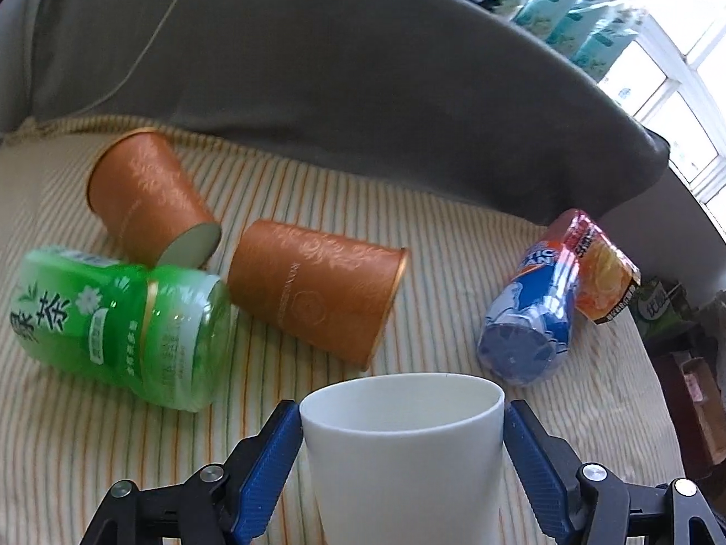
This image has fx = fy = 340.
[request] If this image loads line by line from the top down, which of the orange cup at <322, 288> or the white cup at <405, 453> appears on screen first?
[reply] the orange cup
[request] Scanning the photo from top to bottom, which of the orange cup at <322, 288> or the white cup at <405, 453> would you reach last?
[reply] the white cup
